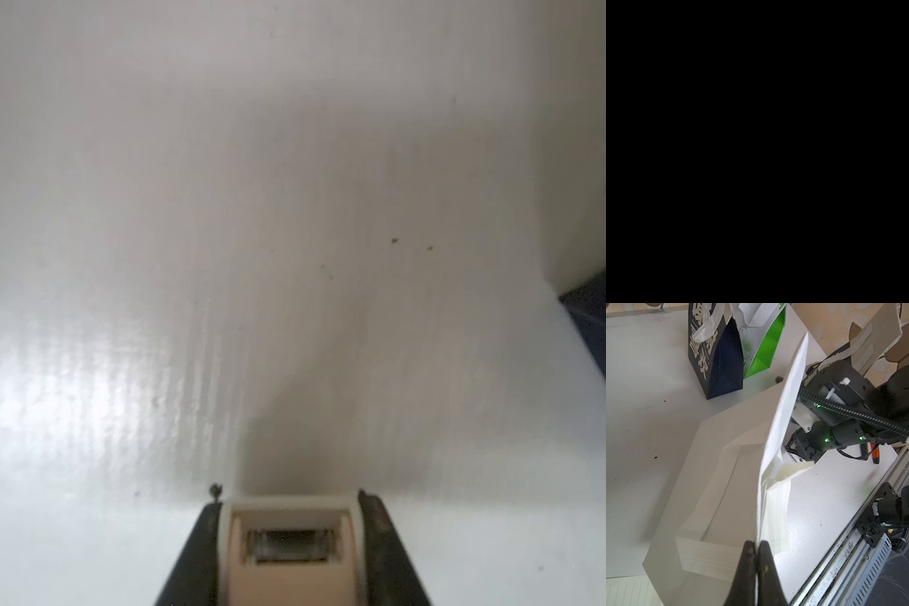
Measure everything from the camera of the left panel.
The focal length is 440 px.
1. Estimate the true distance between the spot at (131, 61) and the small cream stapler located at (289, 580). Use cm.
A straight line from the spot at (131, 61) to the small cream stapler located at (289, 580) would be 9.0 centimeters long.
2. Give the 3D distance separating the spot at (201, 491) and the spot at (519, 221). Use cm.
The estimated distance from the spot at (519, 221) to the spot at (201, 491) is 9.7 centimeters.
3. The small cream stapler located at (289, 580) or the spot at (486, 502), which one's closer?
Between the spot at (486, 502) and the small cream stapler located at (289, 580), the one more in the foreground is the small cream stapler located at (289, 580).
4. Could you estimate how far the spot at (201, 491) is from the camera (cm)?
The spot at (201, 491) lies at roughly 11.2 centimeters from the camera.
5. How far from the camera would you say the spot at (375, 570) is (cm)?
From the look of it, the spot at (375, 570) is 7.1 centimeters from the camera.
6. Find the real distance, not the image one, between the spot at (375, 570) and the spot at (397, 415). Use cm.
A straight line from the spot at (375, 570) to the spot at (397, 415) would be 4.6 centimeters long.
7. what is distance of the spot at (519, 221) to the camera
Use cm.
From where the picture was taken, the spot at (519, 221) is about 10.3 centimeters away.
